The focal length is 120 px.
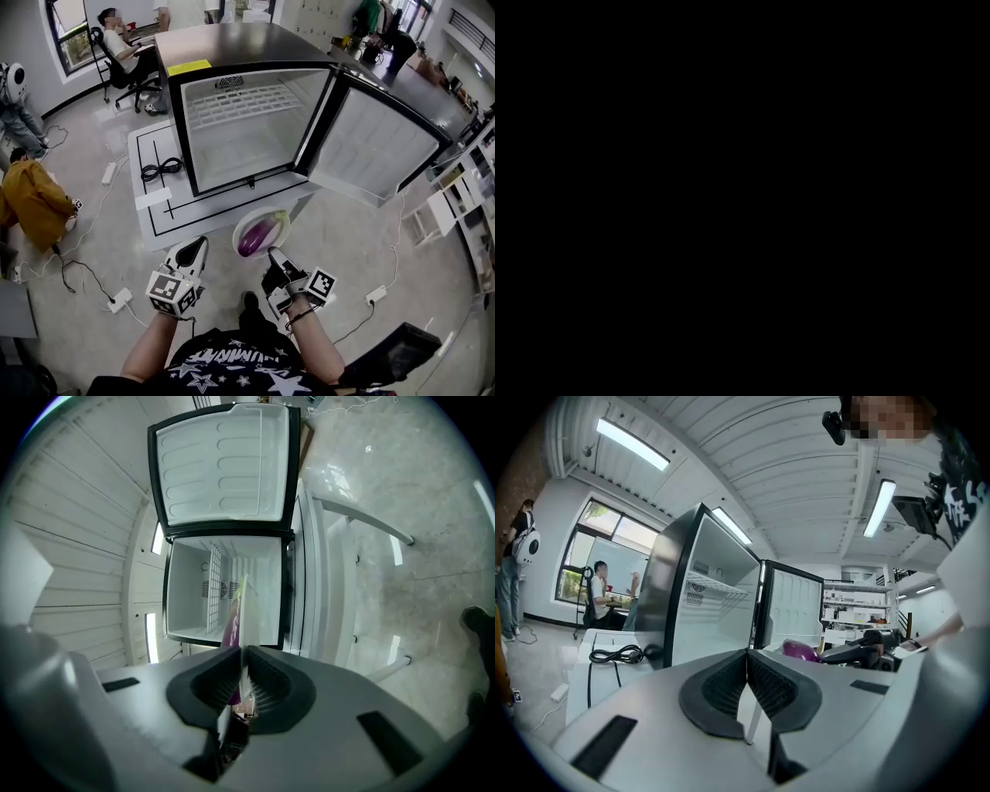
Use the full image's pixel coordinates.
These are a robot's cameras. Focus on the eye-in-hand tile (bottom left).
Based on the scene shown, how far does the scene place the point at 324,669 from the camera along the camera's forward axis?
6.2cm

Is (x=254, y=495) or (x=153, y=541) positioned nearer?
(x=254, y=495)

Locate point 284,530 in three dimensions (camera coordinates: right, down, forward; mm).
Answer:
(124, -198, 348)

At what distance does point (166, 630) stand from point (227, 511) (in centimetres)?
47.6

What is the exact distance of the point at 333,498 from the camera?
0.278 metres

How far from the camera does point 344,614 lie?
35.8cm

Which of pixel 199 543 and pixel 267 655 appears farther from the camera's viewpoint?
pixel 199 543

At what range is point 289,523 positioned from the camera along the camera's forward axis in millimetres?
322

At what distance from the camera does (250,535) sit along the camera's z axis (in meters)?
0.389

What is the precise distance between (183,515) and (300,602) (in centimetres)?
46.8

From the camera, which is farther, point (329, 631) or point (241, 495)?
point (329, 631)

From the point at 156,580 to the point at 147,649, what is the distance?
138.6 cm

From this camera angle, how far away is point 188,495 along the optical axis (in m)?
0.281

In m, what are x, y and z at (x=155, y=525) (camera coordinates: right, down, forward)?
(-1.876, -1.356, 1.858)

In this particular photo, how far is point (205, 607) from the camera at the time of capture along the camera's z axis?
0.601 meters

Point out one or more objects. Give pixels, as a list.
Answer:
- eggplant [231, 628]

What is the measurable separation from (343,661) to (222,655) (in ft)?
1.682

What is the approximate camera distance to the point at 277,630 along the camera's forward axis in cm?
38.7
